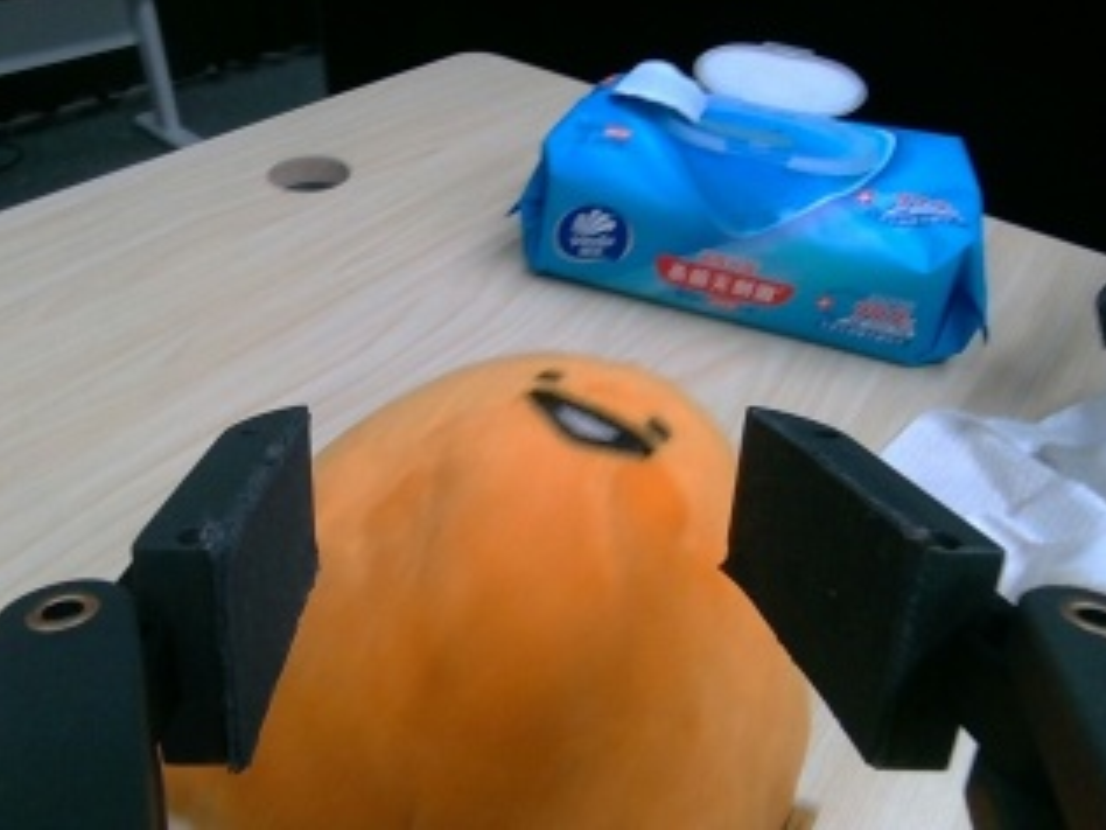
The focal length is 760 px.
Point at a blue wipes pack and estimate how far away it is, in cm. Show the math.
Pixel: (775, 218)
Opposite edges: (544, 154), (982, 263)
Size in the image = √((982 − 544)² + (263 − 154)²) = 451 px
Real size ≈ 18.7 cm
Depth = focal length × real size ÷ size in the image = 760 × 18.7 ÷ 451 = 31.5 cm
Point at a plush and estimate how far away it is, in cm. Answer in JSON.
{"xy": [544, 681], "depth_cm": 12.9}
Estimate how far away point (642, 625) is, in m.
0.14
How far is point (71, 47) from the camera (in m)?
1.77
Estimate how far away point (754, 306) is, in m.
0.34
